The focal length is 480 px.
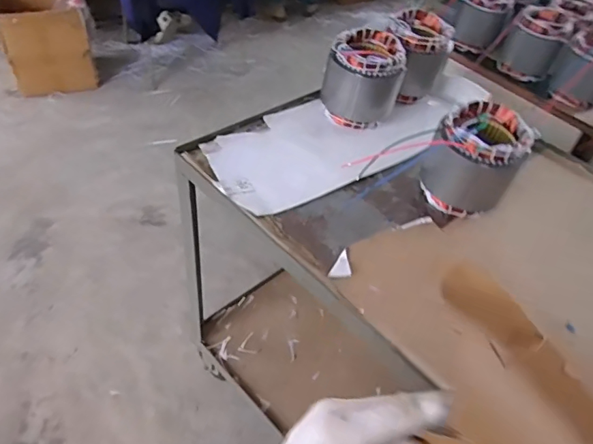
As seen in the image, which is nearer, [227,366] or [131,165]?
[227,366]

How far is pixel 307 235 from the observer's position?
795 millimetres

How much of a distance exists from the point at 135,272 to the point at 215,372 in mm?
535

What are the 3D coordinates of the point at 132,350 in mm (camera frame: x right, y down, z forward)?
(-542, 425, 1573)

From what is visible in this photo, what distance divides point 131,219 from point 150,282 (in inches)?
13.67

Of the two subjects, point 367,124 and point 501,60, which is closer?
point 367,124

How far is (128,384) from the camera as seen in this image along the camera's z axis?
1.51 metres

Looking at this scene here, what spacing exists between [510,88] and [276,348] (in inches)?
40.74

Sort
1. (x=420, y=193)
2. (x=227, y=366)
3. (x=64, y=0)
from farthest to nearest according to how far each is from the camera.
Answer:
(x=64, y=0), (x=227, y=366), (x=420, y=193)

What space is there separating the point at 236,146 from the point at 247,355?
26.35 inches

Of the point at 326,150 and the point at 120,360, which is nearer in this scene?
the point at 326,150

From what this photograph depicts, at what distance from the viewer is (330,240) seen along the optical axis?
2.595 ft

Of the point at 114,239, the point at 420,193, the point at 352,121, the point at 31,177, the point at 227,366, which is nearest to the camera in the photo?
the point at 420,193

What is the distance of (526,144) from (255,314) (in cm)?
92.4

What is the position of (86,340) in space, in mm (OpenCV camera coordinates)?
(-695, 393, 1572)

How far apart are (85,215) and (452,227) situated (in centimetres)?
157.1

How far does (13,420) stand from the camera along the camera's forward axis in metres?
1.33

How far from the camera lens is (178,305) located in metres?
1.68

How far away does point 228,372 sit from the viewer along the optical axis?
1353 mm

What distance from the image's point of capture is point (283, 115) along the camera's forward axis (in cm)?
103.0

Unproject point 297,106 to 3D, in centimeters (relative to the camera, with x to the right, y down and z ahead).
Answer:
(0.2, -25.9, 106.5)

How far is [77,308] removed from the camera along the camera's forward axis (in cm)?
164.4

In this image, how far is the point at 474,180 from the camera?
83.7 centimetres
